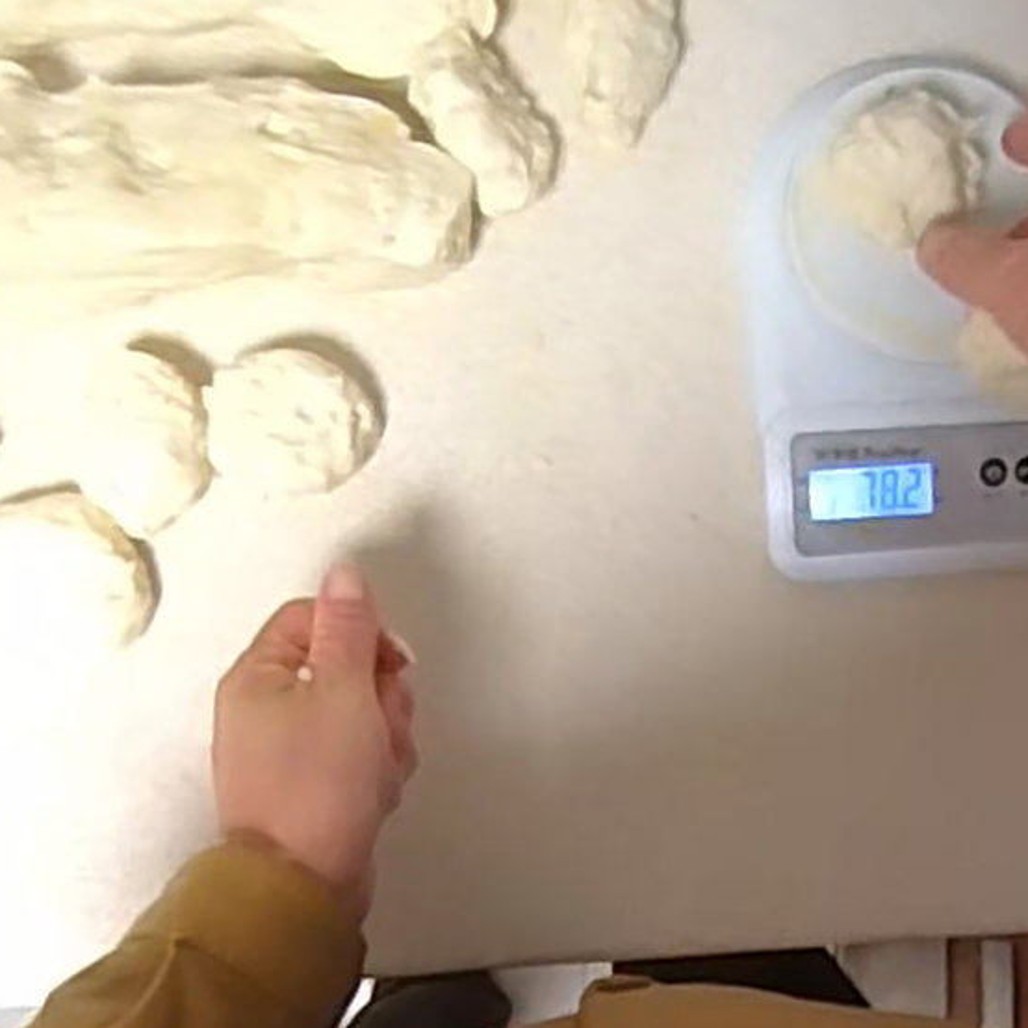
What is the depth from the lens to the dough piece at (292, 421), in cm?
52.1
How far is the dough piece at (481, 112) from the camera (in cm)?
52.3
